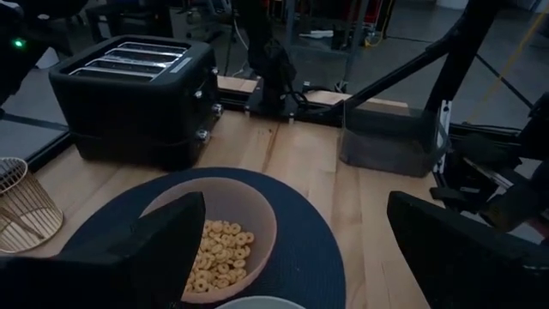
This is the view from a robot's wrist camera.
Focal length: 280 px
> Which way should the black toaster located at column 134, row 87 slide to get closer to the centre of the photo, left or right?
right
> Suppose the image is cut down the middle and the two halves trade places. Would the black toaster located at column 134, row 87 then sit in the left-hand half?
no
